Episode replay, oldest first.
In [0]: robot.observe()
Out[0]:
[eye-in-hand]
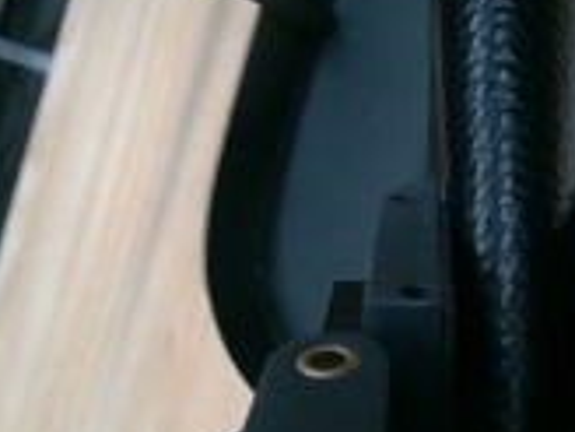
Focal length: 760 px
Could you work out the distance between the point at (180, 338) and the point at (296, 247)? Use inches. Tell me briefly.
About 3.2 inches.
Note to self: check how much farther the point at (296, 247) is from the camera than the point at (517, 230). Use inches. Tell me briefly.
9.2 inches.
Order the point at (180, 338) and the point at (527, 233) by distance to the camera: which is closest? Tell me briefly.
Looks like the point at (527, 233).
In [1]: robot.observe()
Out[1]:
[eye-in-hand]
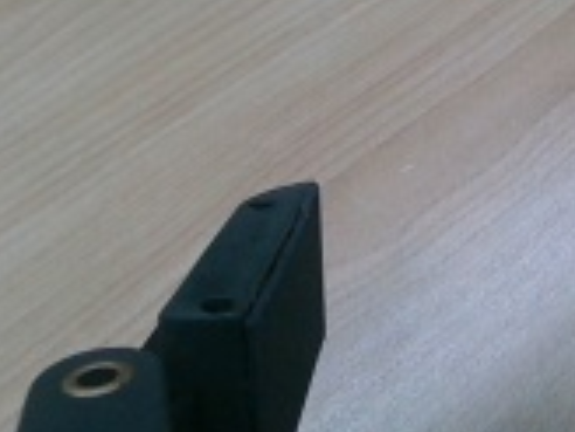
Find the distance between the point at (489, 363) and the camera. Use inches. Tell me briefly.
Looks like 5.2 inches.
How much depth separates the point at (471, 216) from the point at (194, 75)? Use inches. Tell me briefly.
Just about 1.9 inches.
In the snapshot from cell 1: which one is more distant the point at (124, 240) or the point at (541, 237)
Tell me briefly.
The point at (124, 240).
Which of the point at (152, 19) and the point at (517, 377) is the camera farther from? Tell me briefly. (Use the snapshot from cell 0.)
It's the point at (152, 19).
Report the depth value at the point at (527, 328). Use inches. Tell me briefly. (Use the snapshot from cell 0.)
The depth is 3.5 inches.
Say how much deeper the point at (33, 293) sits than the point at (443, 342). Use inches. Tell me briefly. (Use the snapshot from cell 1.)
It's 1.3 inches farther away.
